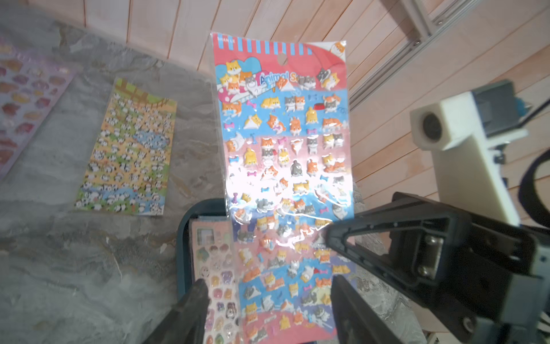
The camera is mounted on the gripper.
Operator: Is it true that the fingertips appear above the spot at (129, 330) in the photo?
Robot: Yes
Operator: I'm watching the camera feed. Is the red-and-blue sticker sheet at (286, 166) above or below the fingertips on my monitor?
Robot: Above
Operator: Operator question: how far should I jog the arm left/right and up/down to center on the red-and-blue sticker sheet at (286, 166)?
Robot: 0.011 m right, 0.033 m up
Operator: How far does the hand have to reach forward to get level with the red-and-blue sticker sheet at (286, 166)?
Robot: About 0.060 m
